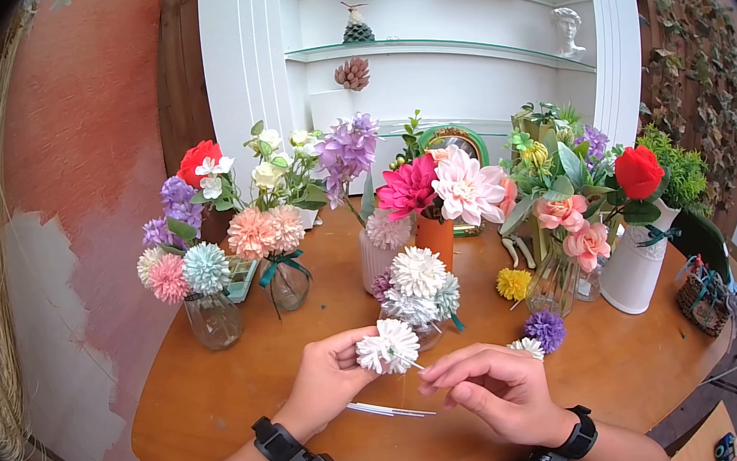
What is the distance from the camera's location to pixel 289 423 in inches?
8.52

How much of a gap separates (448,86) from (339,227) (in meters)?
0.45

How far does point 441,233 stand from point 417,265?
10.9cm

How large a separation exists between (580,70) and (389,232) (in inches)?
29.81

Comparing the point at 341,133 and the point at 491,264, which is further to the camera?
the point at 491,264

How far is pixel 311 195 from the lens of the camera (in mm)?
384

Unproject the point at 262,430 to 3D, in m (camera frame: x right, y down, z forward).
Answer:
(-0.104, 0.189, 0.211)

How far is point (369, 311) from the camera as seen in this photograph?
45.1 centimetres

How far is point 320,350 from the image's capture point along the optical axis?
0.27 meters

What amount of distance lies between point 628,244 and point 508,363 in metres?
0.39

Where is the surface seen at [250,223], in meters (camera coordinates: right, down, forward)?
(-0.147, -0.010, 0.335)

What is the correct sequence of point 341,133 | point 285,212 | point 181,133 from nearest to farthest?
1. point 341,133
2. point 285,212
3. point 181,133

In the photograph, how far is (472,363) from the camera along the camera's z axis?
0.587ft

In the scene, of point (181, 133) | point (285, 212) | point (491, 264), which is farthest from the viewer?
point (181, 133)

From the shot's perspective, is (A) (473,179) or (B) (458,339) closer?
(A) (473,179)

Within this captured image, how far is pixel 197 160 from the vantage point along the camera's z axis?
28.9cm

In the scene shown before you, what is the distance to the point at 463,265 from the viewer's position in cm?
53.2

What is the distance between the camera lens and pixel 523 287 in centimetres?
40.6

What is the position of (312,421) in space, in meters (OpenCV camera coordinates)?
(-0.054, 0.178, 0.222)

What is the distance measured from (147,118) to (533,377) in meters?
1.04

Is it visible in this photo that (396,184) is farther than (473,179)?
Yes

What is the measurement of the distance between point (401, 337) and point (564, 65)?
830mm

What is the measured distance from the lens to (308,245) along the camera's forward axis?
646 mm
